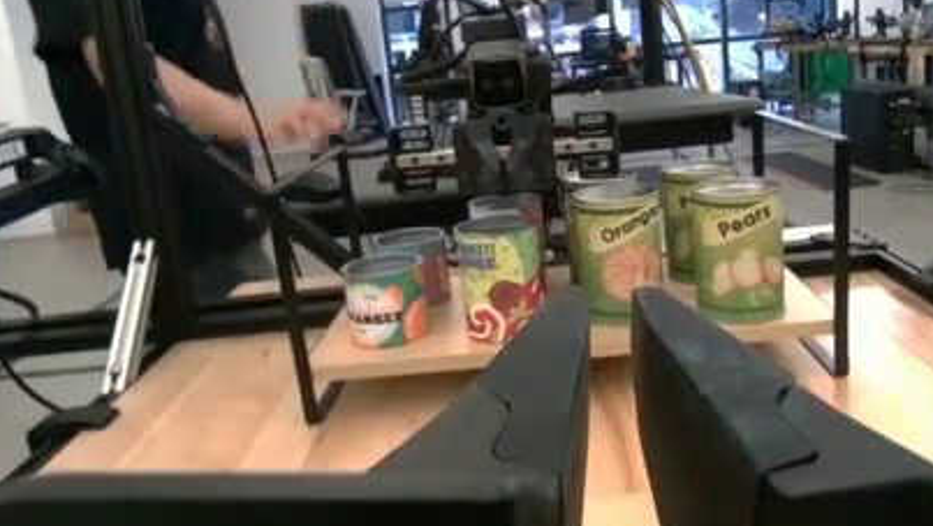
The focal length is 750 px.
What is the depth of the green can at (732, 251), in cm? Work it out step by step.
True size ≈ 6.3 cm
Endpoints: (695, 251), (781, 251)
Size in pixels = 781 − 695 = 86 px
Distance from the camera = focal length × true size ÷ size in pixels = 750 × 6.3 ÷ 86 = 54.9 cm
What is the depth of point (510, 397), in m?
0.07
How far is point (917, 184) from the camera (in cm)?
472.5
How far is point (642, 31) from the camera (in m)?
1.52
